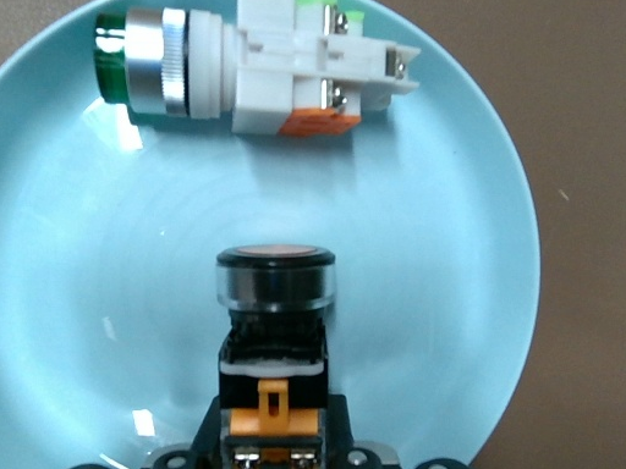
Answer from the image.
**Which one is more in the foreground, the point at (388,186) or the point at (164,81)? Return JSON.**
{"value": "point at (164,81)"}

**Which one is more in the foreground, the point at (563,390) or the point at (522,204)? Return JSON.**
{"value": "point at (522,204)"}

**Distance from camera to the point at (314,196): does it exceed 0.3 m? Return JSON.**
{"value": false}

